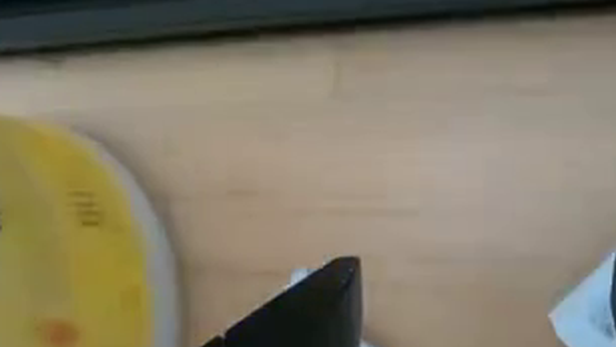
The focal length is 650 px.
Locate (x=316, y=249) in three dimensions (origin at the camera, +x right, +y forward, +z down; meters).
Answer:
(0.003, 0.166, 0.019)

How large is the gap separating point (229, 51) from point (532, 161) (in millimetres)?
86

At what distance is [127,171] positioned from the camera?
0.190 metres

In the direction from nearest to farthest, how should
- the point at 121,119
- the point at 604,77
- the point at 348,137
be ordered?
the point at 604,77 → the point at 348,137 → the point at 121,119

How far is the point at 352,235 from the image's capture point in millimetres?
161

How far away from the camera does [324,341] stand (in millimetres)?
81

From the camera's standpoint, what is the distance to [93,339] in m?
0.154

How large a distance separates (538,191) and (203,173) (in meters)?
0.089

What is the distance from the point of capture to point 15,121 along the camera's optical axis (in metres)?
0.176

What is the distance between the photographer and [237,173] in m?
0.177

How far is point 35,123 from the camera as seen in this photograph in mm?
182

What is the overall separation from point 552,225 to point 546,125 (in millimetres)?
23

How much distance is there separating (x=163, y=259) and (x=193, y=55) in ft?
0.182

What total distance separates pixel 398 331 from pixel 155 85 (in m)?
0.096

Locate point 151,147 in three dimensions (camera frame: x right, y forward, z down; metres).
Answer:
(-0.042, 0.191, -0.007)

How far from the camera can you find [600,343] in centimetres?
13.0

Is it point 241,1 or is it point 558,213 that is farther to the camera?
point 241,1

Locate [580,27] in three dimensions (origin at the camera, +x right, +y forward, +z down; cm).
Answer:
(6.1, 13.7, -3.3)

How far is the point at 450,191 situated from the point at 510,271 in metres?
0.023

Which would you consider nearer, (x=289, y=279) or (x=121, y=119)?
(x=289, y=279)

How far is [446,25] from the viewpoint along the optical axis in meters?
0.152

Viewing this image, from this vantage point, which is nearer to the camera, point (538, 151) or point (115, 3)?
point (538, 151)

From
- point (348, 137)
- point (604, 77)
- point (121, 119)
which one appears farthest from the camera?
point (121, 119)
